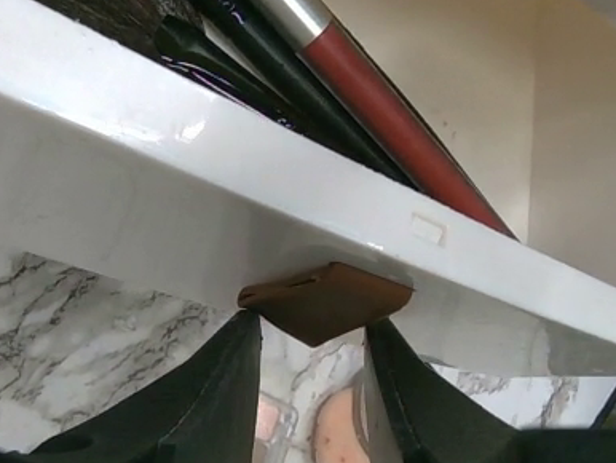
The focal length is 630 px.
What depth does the camera see the surface at (x=439, y=160) at? Use centimetres. A rough figure will do. 17
Check whether the distance from the camera to the surface at (x=383, y=217) is below 6.8cm. Answer yes or no. No
Can you tell me which is farther away, the surface at (x=500, y=0) or the surface at (x=131, y=185)? surface at (x=500, y=0)
